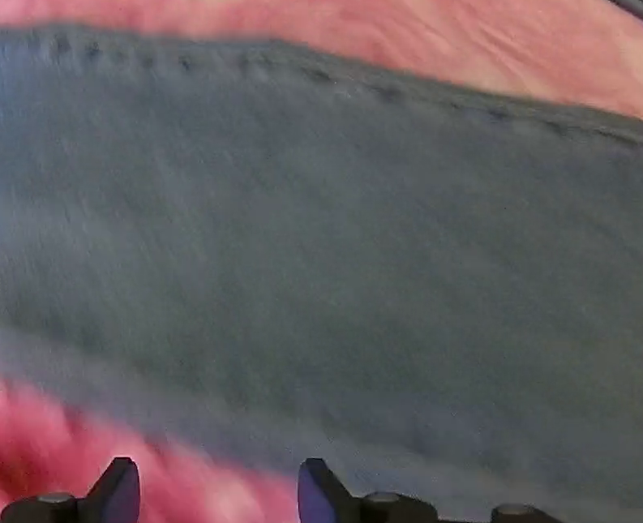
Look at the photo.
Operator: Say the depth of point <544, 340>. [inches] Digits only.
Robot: 8.3
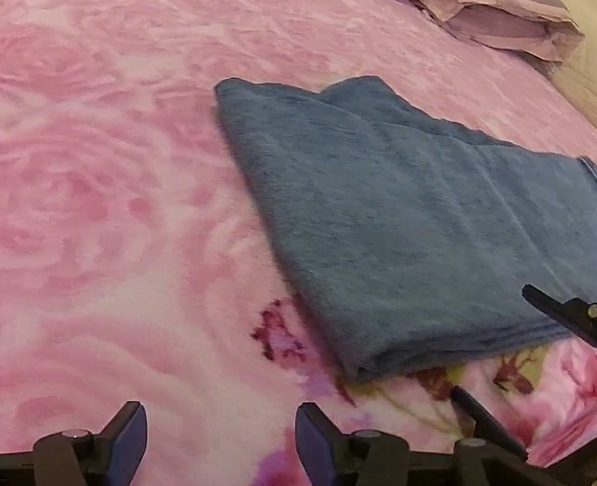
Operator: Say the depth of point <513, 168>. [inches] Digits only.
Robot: 17.4
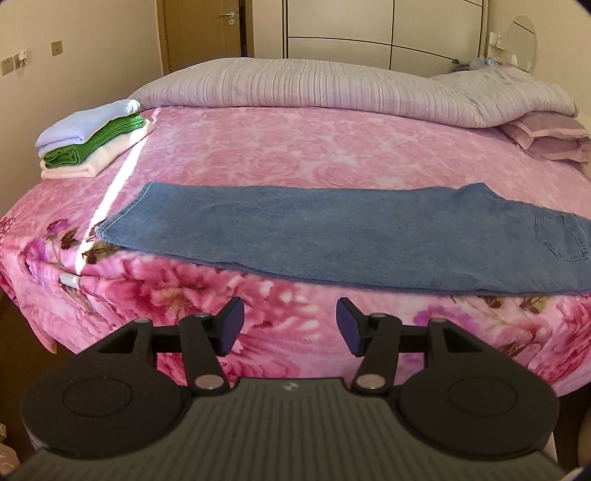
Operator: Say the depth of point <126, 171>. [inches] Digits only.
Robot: 20.1
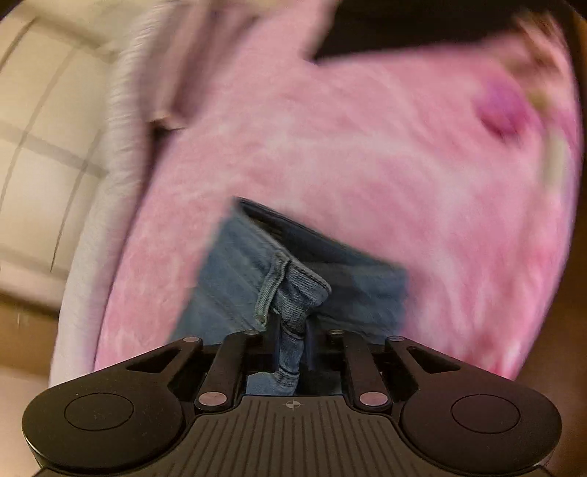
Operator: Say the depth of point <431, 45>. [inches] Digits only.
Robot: 7.3
